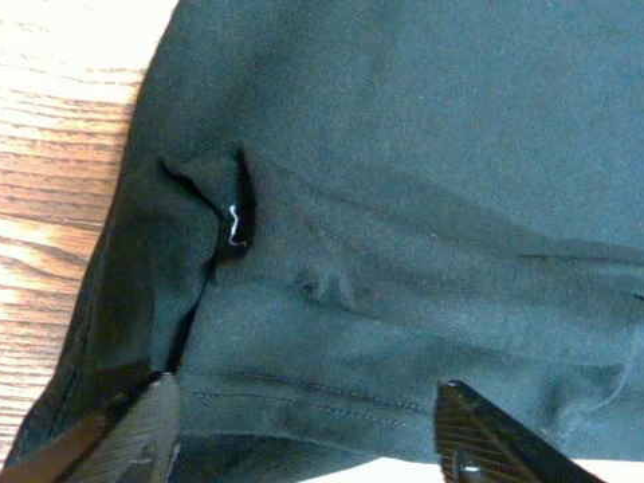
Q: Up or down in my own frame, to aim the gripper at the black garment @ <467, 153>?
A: Up.
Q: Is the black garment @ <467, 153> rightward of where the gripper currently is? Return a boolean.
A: True
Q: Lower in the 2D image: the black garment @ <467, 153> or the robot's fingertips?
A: The robot's fingertips.
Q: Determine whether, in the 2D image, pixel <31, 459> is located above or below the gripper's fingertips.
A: Below.
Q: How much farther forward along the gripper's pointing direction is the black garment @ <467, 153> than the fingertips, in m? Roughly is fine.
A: Roughly 0.10 m.
